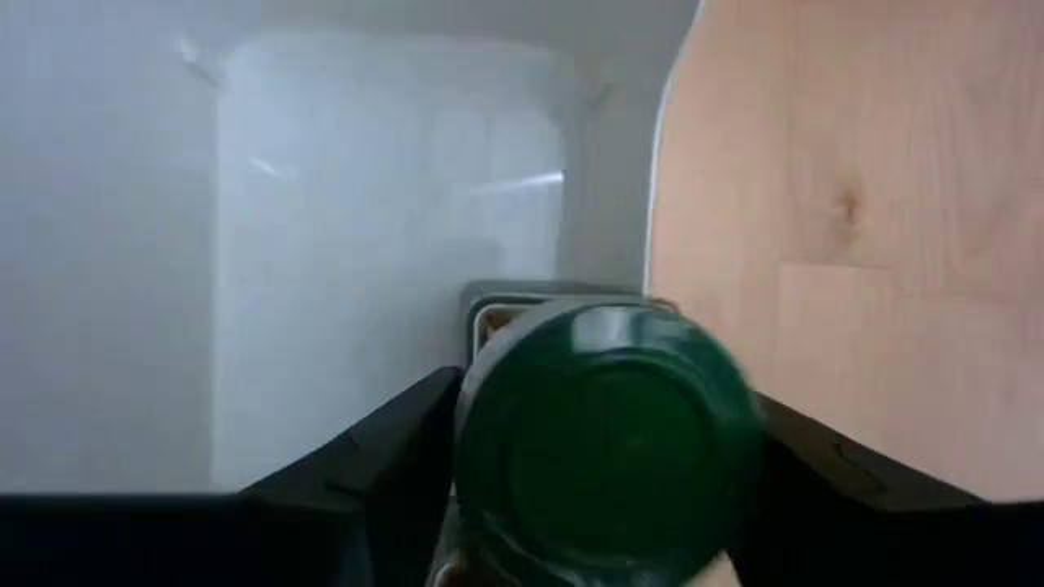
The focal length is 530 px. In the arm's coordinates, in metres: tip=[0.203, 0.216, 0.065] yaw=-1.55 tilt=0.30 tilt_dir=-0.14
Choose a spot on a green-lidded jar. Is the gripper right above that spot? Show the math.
Green-lidded jar: at (607, 441)
Going straight down, the gripper lands at: (575, 386)
Offset right in the image ≈ -0.001 m
Offset up in the image ≈ 0.001 m
Image right, in the arm's axes = (cos(yaw), sin(yaw)) = (cos(-1.55), sin(-1.55)) = (0.021, -1.000)
Image up, in the arm's axes = (-sin(yaw), cos(yaw)) = (1.000, 0.021)
Move = offset right × image right + offset up × image up = -0.001 × (0.021, -1.000) + 0.001 × (1.000, 0.021) = (0.001, 0.001) m
Goal = tip + move = (0.203, 0.216) + (0.001, 0.001) = (0.204, 0.217) m
Distance to move = √(0.001² + 0.001²) = 0.001 m
Lined up (within 0.02 m)? 0.001 < 0.02, so yes
